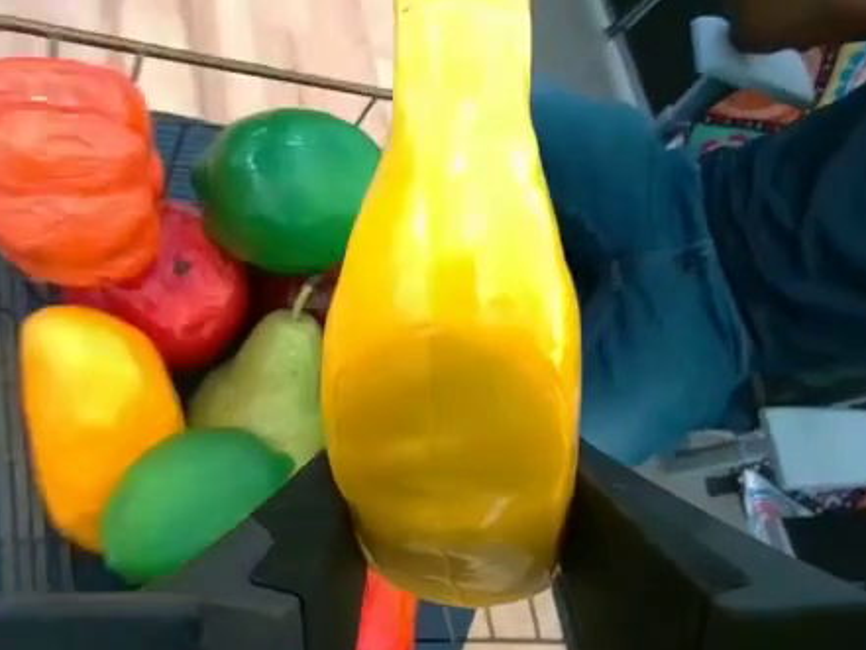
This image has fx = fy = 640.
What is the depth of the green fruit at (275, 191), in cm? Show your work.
True span ≈ 6.4 cm
Endpoints: (250, 261), (306, 110)
Span in pixels = √((306 − 250)² + (261 − 110)²) = 161 px
Distance from the camera = focal length × true span / span in pixels = 640 × 6.4 / 161 = 25.4 cm
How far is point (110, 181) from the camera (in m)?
0.194
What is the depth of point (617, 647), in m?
0.076
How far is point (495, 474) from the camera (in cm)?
8.0
